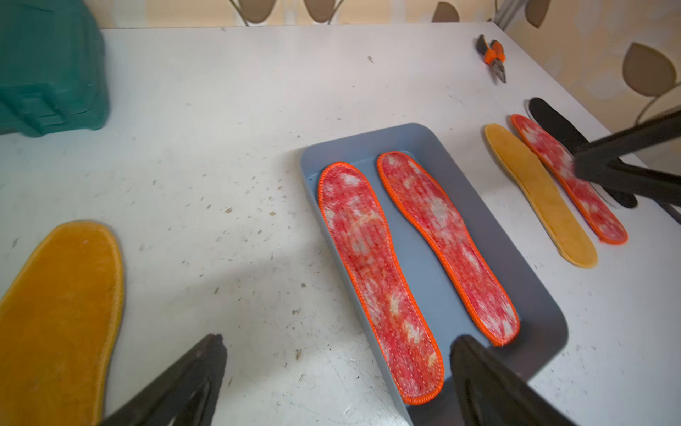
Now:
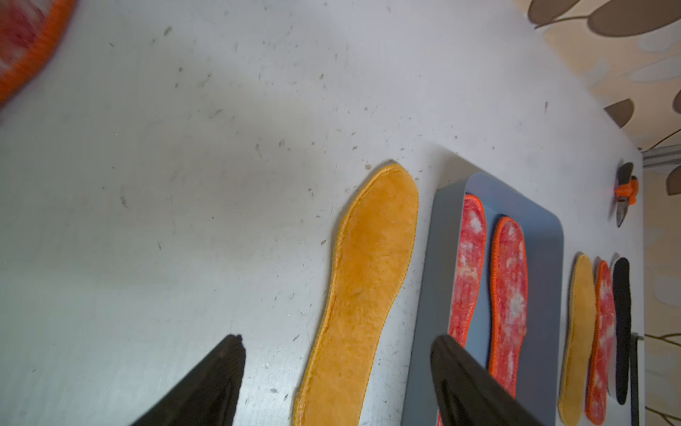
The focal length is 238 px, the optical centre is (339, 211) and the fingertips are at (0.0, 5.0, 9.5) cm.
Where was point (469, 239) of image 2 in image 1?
[353, 194]
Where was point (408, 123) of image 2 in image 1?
[248, 157]
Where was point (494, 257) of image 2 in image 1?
[388, 189]
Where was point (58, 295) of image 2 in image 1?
out of view
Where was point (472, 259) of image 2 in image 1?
[365, 206]
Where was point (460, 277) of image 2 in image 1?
[362, 227]
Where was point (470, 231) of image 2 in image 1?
[349, 188]
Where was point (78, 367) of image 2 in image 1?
out of view
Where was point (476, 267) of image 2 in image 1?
[372, 209]
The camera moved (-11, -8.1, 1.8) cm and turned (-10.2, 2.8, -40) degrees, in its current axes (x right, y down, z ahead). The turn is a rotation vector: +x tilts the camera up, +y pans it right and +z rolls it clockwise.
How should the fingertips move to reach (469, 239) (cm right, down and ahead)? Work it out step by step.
In image 1: (353, 194)
Lens distortion: small
Without the rotation = (353, 194) rotated by (10.2, -2.8, 40) degrees = (365, 163)
Disparity in x = 365 − 469 = -104 px
Pixels from centre = 365 − 339 = 26 px
Depth = (focal length × move right − pixels from centre × move ahead) ÷ disparity = (238 × (-11) − 26 × 1.8) ÷ (-104) = (-2618 − 46.8) ÷ (-104) = -2664.8 ÷ (-104) = 25.6 cm
Right of the camera ≈ 14.0 cm
Down from the camera ≈ 2.8 cm
Offset = (right, down, depth) − fingertips = (14.0, 2.8, 25.6) − (0.0, 5.0, 9.5) = (14.0, -2.2, 16.1) cm
Would the fingertips close on that exact spot? no
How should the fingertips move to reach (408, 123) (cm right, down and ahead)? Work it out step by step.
In image 1: (248, 157)
Lens distortion: small
Without the rotation = (248, 157) rotated by (10.2, -2.8, 40) degrees = (304, 56)
Disparity in x = 304 − 408 = -104 px
Pixels from centre = 304 − 339 = -35 px
Depth = (focal length × move right − pixels from centre × move ahead) ÷ disparity = (238 × (-11) − (-35) × 1.8) ÷ (-104) = (-2618 − (-63)) ÷ (-104) = -2555 ÷ (-104) = 24.6 cm
Right of the camera ≈ 7.1 cm
Down from the camera ≈ -8.6 cm
Offset = (right, down, depth) − fingertips = (7.1, -8.6, 24.6) − (0.0, 5.0, 9.5) = (7.1, -13.6, 15.1) cm
Would the fingertips close on that exact spot? no
